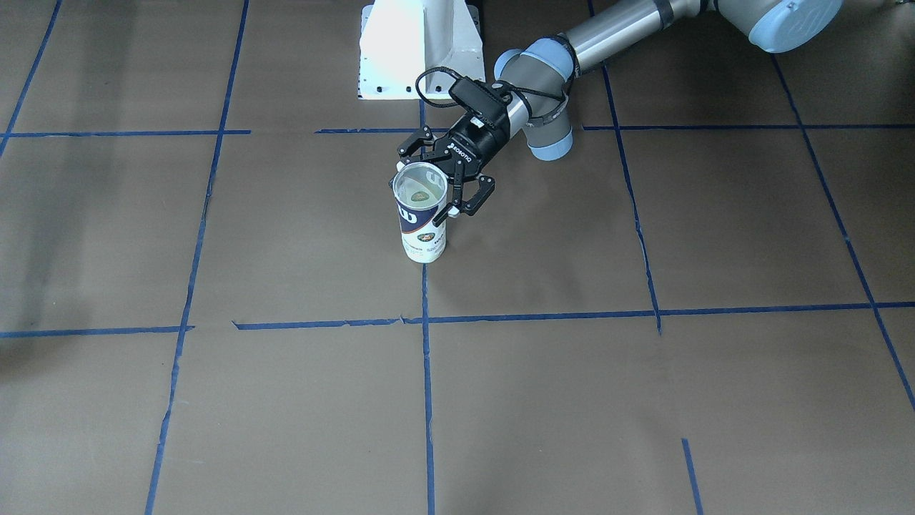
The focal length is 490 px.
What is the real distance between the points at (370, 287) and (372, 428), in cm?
23.1
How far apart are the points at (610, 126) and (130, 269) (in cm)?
93.8
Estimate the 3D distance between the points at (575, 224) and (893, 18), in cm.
102.3
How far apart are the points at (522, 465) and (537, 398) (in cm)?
10.2
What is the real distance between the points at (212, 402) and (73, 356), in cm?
24.0
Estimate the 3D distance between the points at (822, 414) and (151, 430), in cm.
105.5
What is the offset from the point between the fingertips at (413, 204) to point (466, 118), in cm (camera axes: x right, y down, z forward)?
7.6, -12.3, -0.4
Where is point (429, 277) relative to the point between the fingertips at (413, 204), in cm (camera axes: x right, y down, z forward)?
1.5, 11.0, 15.3
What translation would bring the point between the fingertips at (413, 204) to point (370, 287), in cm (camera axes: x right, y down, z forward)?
-8.7, 12.8, 13.7
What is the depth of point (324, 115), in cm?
100.5
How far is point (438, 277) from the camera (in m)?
0.867
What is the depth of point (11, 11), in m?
1.065
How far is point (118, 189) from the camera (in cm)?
90.4
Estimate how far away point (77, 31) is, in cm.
106.0
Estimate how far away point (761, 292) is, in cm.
88.2
